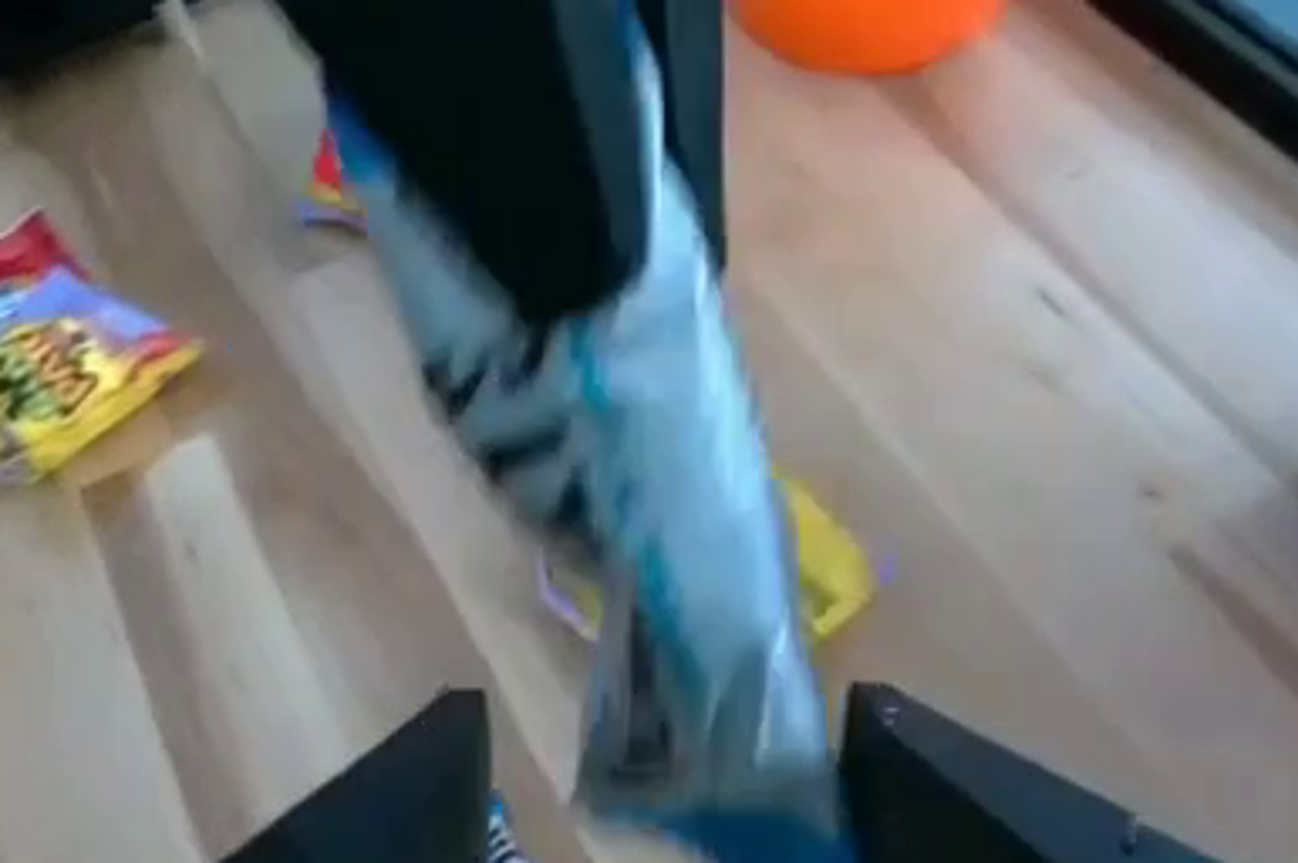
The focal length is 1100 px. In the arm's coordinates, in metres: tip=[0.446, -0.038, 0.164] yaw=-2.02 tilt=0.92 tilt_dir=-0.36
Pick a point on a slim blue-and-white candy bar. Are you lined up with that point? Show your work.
Slim blue-and-white candy bar: pixel (679, 581)
Spot straight below the gripper: (684, 732)
Error right in the image ~ 0.001 m
Error up in the image ~ 0.007 m
Image right, in the arm's axes = (cos(yaw), sin(yaw)) = (cos(-2.02), sin(-2.02)) = (-0.434, -0.901)
Image up, in the arm's axes = (-sin(yaw), cos(yaw)) = (0.901, -0.434)
Move = error right * image right + error up * image up = 0.001 * (-0.434, -0.901) + 0.007 * (0.901, -0.434) = (0.006, -0.004) m
Goal = tip + move = (0.446, -0.038) + (0.006, -0.004) = (0.452, -0.042) m
Length of the move = sqrt(0.006**2 + (-0.004)**2) = 0.007 m
Lined up (within 0.02 m)? 0.007 < 0.02, so yes
